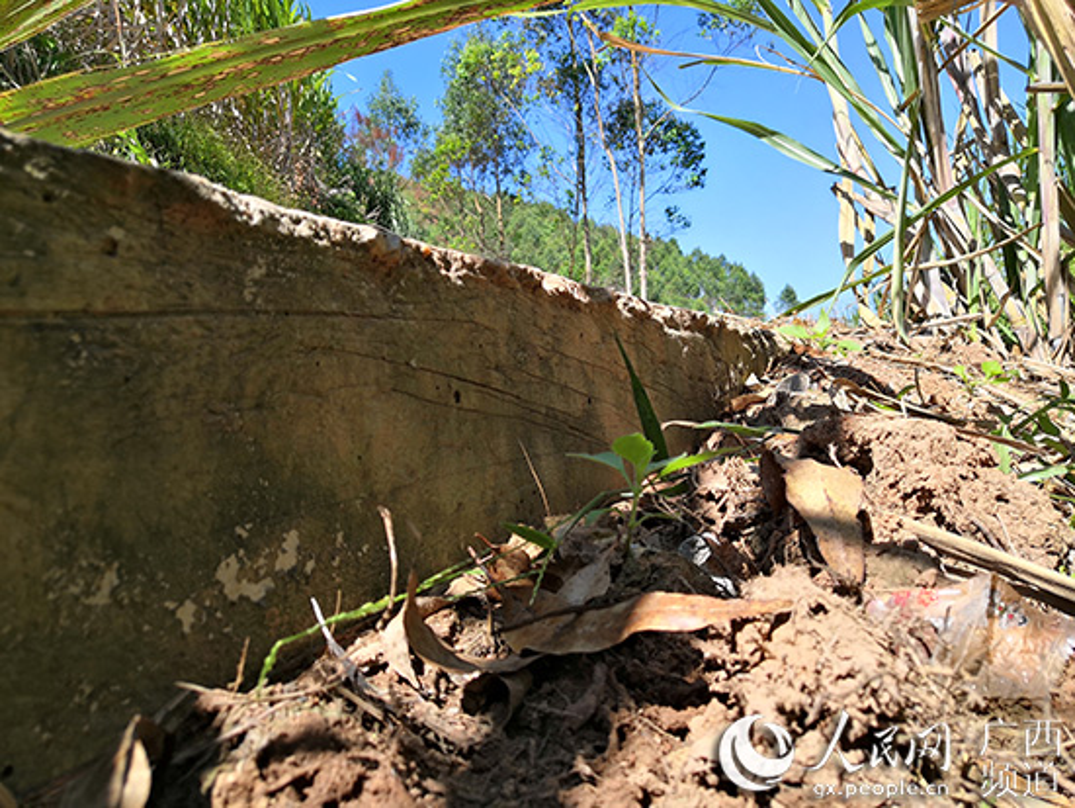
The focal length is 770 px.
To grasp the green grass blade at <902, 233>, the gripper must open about 0.03 m.
